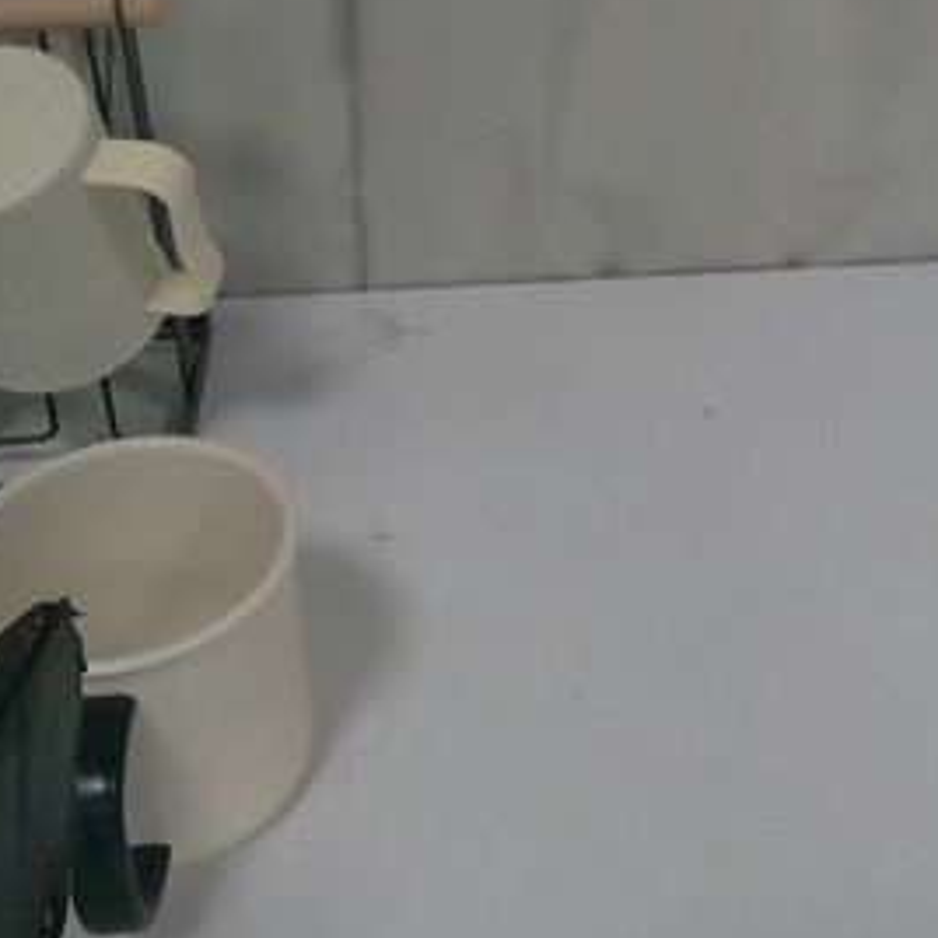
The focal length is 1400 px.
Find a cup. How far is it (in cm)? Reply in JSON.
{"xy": [166, 533], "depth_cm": 43.2}
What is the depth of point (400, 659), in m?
0.454
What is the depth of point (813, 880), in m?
0.378
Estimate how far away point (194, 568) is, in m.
0.443
